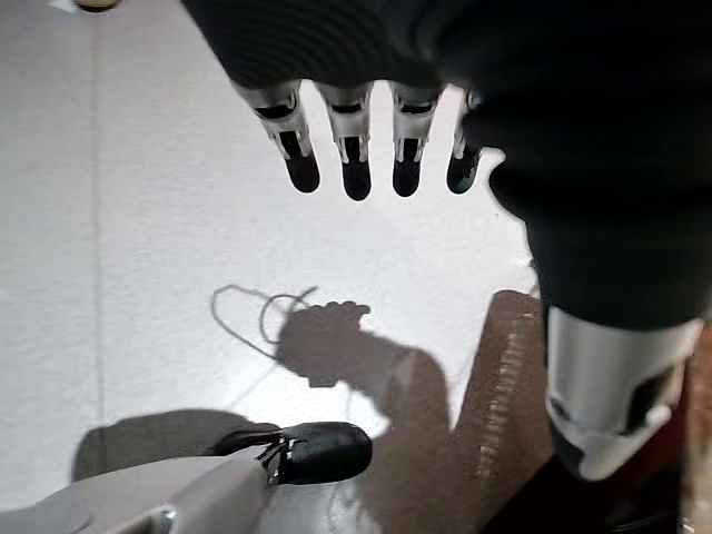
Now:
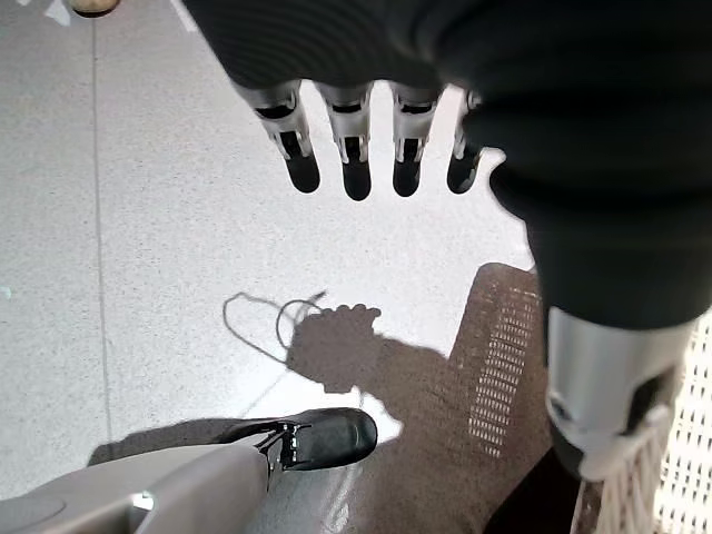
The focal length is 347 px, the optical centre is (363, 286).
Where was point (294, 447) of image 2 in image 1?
[290, 460]
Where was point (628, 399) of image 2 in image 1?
on the gripper
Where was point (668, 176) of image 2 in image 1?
on the gripper
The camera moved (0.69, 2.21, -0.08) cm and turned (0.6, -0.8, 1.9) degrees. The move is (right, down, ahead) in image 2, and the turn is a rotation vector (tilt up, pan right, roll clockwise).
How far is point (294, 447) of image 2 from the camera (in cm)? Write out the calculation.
In image 1: (290, 460)
Lens distortion: small
Without the rotation = (290, 460) rotated by (-0.6, 0.8, -1.9) degrees = (301, 466)
Disparity in y = 466 - 447 = 19 px
Pixels from centre = 466 - 286 = 180 px
Depth = (focal length * move down - pixels from centre * move ahead) / disparity = (347 * 2.21 - 180 * (-0.08)) / 19 = (766.87 - (-14.4)) / 19 = 781.27 / 19 = 41.1 cm
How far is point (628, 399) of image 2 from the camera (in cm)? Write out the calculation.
In image 1: it moves with the camera, so can't triangulate
Depth by eye ≈ 7.4 cm
